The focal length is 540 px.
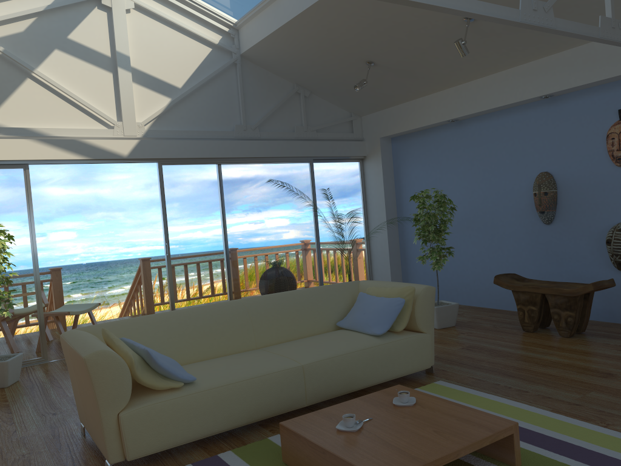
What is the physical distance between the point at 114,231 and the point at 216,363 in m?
9.48

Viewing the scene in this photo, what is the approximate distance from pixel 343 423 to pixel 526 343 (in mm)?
2576

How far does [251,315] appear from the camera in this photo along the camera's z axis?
151 inches

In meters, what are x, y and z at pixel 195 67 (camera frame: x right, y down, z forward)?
(-1.34, -1.92, 6.26)

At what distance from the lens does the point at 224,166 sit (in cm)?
640

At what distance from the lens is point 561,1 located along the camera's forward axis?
434 centimetres

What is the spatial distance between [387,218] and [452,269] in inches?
46.0

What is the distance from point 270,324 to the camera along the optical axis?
3.88m

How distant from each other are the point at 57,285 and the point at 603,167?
662 cm

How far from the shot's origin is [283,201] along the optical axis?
22.4ft

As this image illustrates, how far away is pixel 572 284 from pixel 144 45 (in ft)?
16.3

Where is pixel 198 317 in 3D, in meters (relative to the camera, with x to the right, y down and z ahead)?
(-0.77, 0.58, 3.67)

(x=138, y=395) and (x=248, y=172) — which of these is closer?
(x=138, y=395)

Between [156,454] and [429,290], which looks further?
[429,290]

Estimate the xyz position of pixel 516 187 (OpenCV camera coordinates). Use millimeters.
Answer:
(2208, -483, 5752)

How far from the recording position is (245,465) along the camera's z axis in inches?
106

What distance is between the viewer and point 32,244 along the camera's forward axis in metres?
5.32

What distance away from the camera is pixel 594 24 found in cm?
452

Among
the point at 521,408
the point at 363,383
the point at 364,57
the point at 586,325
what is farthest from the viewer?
the point at 364,57

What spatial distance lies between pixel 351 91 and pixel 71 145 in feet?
11.0

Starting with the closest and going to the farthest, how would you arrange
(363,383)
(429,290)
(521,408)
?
(521,408), (363,383), (429,290)

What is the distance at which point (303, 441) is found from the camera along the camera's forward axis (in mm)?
2490

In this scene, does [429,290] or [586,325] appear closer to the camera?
[429,290]
